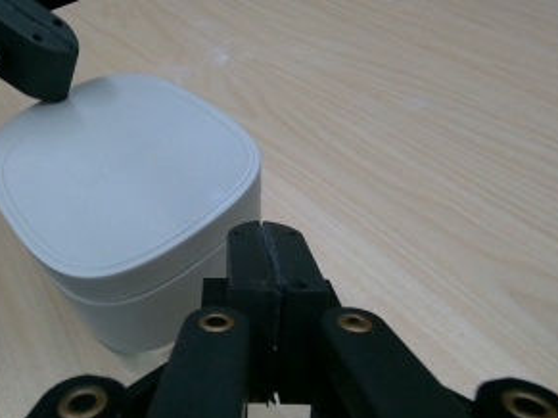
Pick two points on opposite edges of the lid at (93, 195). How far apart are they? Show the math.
True span ≈ 7.2 cm
Edges: (24, 242), (219, 112)
Apparent span = √((219 - 24)² + (242 - 112)²) = 234 px
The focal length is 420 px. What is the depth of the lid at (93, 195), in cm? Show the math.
Depth = focal length · true span / apparent span = 420 · 7.2 / 234 = 12.9 cm
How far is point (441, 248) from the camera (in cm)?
23.5
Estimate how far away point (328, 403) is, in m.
0.072
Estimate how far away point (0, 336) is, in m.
0.220
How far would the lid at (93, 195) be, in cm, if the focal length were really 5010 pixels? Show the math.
Depth = focal length · true span / apparent span = 5010 · 7.2 / 234 = 154.2 cm
